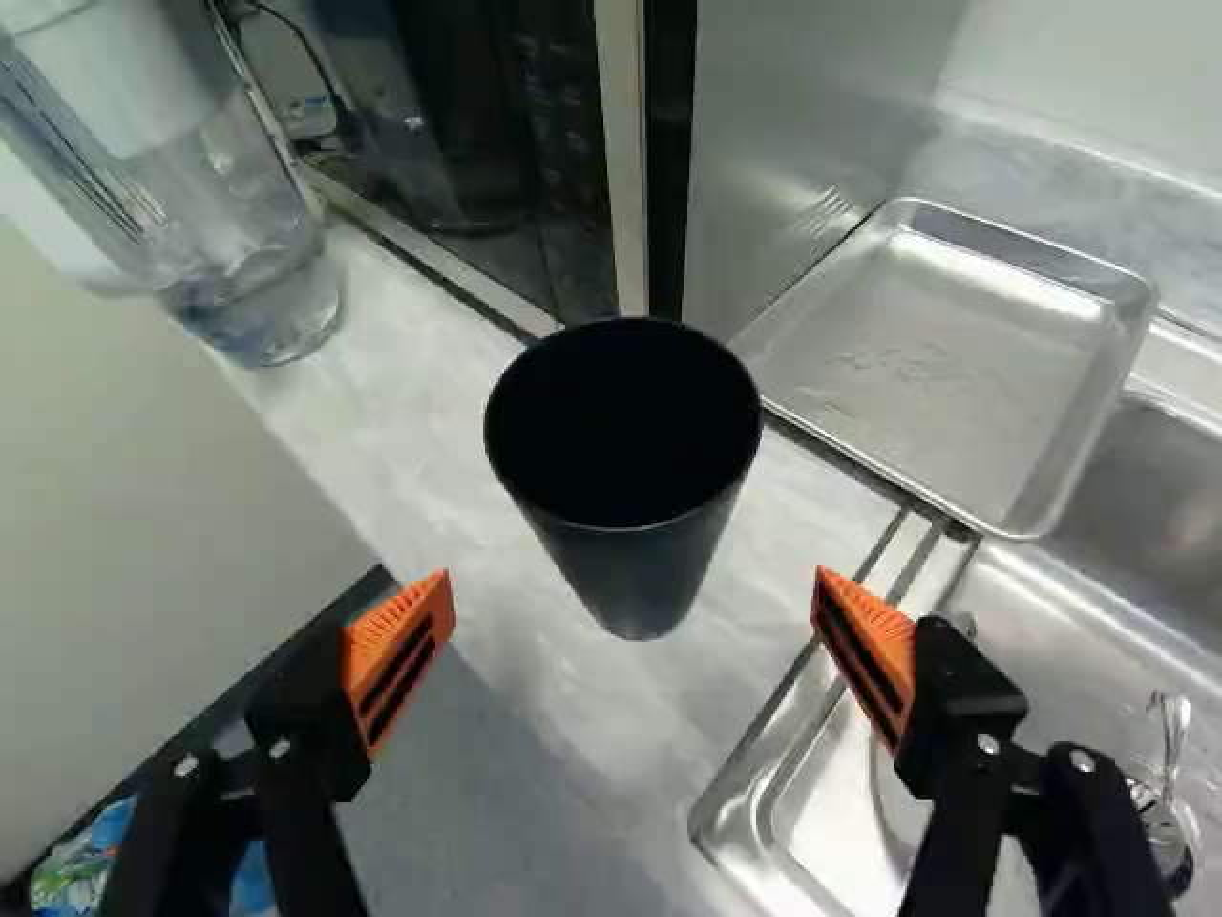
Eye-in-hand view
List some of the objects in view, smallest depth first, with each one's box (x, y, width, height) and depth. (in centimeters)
- black microwave: [218, 0, 746, 340], 22.1 cm
- black cup: [483, 319, 279, 321], 22.1 cm
- metal baking tray: [731, 199, 426, 340], 36.1 cm

